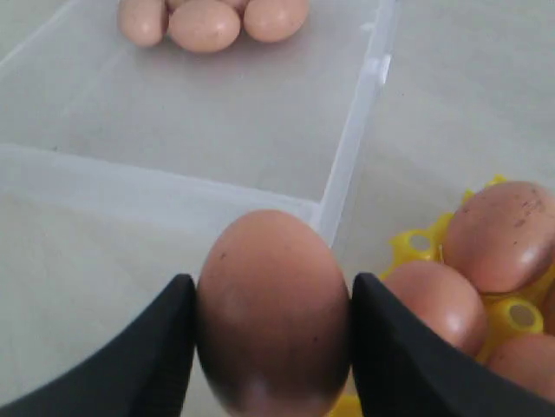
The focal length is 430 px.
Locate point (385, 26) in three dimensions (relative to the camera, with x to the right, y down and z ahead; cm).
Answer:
(10.2, -15.4, 39.9)

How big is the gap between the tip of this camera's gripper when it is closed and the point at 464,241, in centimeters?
10.3

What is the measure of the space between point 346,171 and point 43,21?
357 mm

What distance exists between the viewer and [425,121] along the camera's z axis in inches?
12.51

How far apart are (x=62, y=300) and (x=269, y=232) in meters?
0.180

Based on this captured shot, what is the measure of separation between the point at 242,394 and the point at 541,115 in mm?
313

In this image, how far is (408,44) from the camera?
0.381 metres

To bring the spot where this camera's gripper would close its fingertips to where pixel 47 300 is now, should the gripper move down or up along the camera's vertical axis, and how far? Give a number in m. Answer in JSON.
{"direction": "down", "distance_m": 0.029}

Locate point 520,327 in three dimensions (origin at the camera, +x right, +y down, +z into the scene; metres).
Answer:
(0.096, 0.052, 0.169)

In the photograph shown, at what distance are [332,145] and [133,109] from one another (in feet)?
0.532

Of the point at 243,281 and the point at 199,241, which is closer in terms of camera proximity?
the point at 243,281

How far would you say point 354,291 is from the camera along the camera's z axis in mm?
110

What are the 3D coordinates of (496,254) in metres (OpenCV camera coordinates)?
(0.090, 0.025, 0.176)

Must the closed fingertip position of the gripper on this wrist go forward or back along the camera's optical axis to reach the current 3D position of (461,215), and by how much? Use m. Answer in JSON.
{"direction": "forward", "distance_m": 0.071}

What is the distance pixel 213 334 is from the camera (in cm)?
10.3

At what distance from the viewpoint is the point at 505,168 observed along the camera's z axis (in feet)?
0.936

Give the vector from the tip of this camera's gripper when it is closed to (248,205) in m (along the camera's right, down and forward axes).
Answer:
(-0.013, -0.025, 0.091)

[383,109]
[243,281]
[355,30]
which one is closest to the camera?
[243,281]

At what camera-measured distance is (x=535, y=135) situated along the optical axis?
0.995ft

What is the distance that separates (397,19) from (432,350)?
39.1 centimetres

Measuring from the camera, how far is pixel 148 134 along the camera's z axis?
0.323 meters

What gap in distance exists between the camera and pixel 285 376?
98mm

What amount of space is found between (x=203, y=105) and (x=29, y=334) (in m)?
0.196

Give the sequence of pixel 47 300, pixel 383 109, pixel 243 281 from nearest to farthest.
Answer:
pixel 243 281, pixel 47 300, pixel 383 109

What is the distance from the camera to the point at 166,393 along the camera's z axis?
0.297 feet

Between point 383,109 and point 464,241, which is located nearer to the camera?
point 464,241

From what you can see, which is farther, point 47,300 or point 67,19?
point 67,19
